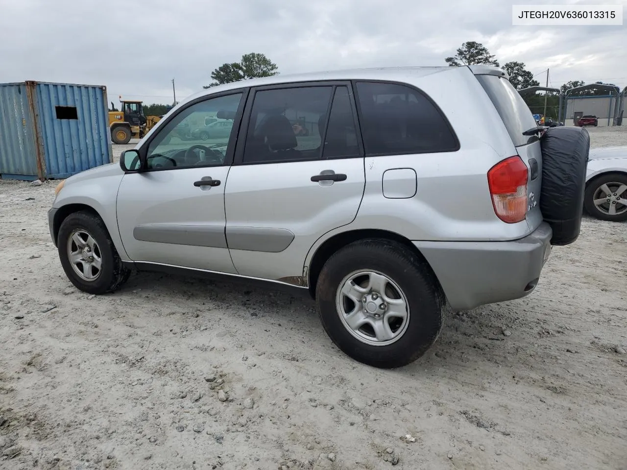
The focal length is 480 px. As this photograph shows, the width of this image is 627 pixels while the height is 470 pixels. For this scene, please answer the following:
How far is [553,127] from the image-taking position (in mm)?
3377

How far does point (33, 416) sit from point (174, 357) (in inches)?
34.2

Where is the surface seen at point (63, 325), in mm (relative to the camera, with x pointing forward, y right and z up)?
(3721, -1933, -704)

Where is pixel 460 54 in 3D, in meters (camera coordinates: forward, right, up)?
(67.06, 20.48, 25.20)

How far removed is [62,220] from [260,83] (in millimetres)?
2384

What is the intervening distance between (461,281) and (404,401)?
2.46 ft

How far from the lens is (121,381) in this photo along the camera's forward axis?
2916mm

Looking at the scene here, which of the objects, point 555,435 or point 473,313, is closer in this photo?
point 555,435

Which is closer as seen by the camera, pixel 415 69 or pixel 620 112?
pixel 415 69

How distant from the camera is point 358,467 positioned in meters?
2.22

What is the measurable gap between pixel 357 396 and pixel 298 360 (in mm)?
561

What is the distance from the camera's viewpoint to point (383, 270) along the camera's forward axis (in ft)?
9.25

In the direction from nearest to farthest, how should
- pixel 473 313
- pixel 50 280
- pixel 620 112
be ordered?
pixel 473 313
pixel 50 280
pixel 620 112

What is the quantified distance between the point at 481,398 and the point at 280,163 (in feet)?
6.22

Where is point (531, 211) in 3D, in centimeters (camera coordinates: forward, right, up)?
(282, 128, 14)

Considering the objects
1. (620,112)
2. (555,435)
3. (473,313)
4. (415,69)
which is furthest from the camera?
(620,112)

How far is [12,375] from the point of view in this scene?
2992mm

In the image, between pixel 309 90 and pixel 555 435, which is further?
pixel 309 90

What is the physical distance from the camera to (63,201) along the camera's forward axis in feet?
13.9

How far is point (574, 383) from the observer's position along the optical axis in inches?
113

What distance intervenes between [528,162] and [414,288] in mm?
971

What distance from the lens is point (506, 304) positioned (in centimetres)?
405

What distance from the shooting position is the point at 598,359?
10.3 feet
